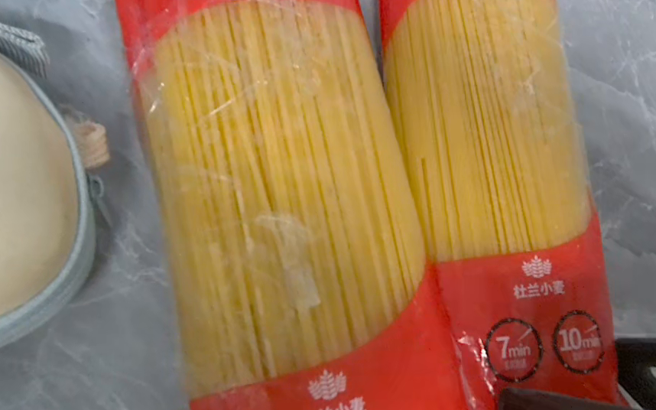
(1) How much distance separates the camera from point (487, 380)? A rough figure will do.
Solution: Maybe 16 centimetres.
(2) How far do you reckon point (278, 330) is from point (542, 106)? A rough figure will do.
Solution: 13 centimetres
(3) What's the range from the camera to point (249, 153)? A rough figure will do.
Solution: 16 centimetres or so.
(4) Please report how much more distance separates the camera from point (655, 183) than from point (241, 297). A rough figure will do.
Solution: The gap is 8 centimetres.
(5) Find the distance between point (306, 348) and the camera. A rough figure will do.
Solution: Roughly 14 centimetres.
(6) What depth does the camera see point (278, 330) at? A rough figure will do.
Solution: Estimated at 15 centimetres.
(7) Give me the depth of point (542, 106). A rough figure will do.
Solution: Around 19 centimetres.
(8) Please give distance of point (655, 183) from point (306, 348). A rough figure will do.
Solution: Close to 19 centimetres.
